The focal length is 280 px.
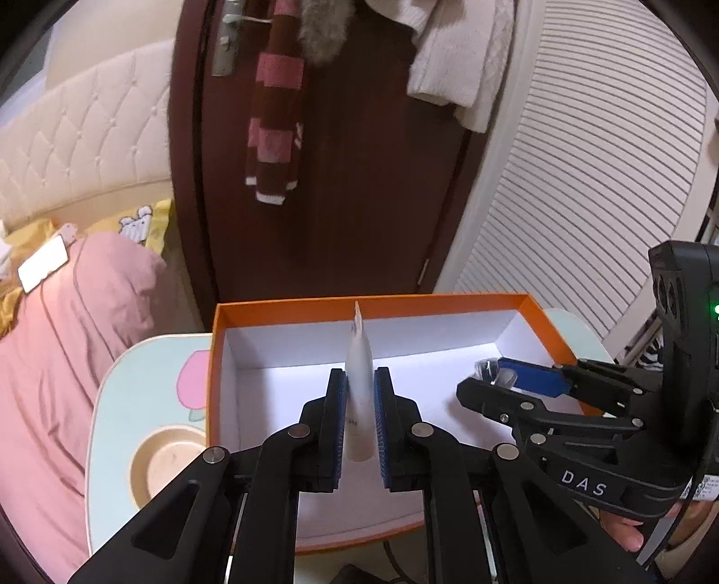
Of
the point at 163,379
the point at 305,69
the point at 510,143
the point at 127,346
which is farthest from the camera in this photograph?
the point at 510,143

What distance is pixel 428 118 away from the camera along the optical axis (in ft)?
1.79

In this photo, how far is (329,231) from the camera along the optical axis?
70.2 cm

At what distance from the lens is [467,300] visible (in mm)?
187

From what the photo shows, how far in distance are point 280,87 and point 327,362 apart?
47.4cm

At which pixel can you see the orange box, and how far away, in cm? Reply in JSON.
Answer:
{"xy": [216, 360], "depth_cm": 12.4}

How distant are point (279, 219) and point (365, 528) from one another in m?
0.65

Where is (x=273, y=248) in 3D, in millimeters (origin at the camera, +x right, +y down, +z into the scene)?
(-223, -147, 687)

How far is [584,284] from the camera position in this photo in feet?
1.49

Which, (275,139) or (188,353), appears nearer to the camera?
(188,353)

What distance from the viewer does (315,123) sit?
49.4cm

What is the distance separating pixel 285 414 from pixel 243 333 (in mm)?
58

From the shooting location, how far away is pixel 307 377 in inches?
7.34

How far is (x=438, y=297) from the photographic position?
0.18 metres

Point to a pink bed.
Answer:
(54, 360)

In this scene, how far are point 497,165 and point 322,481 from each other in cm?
81.5

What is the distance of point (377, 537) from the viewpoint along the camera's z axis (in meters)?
0.07

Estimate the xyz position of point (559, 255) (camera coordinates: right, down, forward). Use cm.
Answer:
(46.3, -11.4, 51.3)

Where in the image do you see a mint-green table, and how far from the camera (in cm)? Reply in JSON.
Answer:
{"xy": [135, 382], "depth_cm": 15.3}

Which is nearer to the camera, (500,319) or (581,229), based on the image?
(500,319)

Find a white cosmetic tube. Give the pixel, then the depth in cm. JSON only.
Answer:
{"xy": [360, 360], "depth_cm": 11.2}
